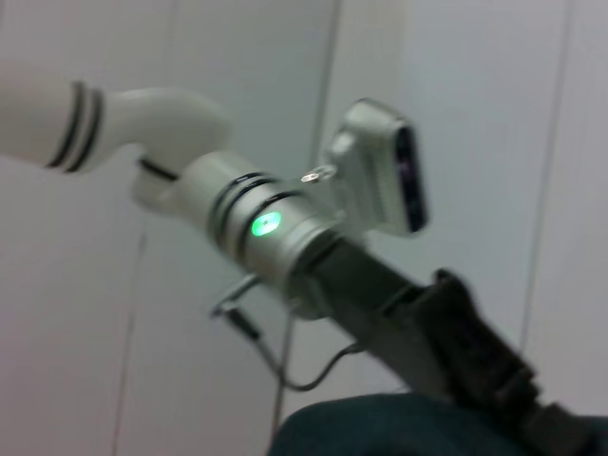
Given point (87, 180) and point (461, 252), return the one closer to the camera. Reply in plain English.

Point (461, 252) is closer to the camera.

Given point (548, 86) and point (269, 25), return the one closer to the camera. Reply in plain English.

Point (548, 86) is closer to the camera.

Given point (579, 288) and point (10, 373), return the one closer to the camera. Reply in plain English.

Point (579, 288) is closer to the camera.

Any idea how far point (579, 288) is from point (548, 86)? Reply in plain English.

roughly 20.9 cm

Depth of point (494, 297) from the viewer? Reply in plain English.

Roughly 62.9 cm.

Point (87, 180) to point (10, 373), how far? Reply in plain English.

About 39.9 cm, straight-line.

